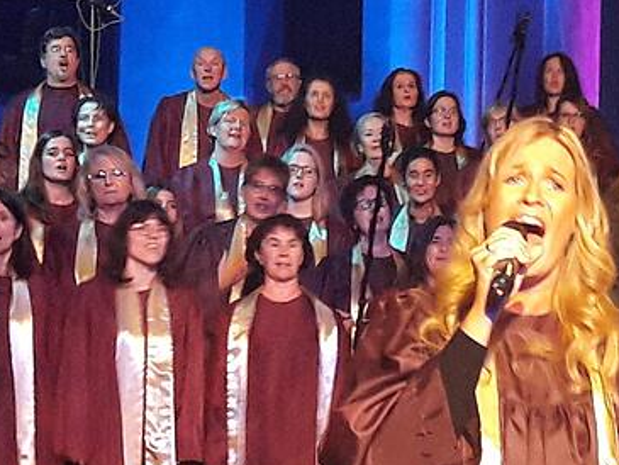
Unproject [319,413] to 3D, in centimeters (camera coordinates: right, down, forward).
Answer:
(4, 69, 810)

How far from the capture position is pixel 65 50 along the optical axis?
1083cm

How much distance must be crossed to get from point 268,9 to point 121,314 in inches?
331

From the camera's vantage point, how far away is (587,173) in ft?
12.2

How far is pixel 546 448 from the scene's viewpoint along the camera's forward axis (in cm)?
357

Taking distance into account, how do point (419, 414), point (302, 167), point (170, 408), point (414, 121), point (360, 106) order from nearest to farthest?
point (419, 414), point (170, 408), point (302, 167), point (414, 121), point (360, 106)

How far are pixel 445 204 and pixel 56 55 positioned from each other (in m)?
2.15

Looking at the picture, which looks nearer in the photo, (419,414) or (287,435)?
(419,414)

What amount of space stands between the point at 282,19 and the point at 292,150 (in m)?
6.72

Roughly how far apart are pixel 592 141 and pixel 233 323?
9.84 ft

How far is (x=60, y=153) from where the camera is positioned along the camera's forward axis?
9300 millimetres

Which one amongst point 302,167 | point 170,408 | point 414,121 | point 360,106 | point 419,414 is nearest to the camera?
point 419,414

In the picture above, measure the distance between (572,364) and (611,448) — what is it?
0.51 feet

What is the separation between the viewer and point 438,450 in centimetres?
345

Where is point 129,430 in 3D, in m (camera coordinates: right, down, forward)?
(-0.68, 0.74, 7.98)

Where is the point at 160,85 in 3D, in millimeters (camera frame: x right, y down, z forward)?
(-1113, -1094, 15829)

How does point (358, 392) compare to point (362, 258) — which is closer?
point (358, 392)

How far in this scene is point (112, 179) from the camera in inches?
354

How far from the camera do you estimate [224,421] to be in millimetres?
8087

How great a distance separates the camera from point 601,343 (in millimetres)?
3643

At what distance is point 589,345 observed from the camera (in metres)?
3.62

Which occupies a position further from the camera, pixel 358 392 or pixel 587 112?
pixel 587 112

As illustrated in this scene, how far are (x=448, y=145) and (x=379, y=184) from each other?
7.99ft
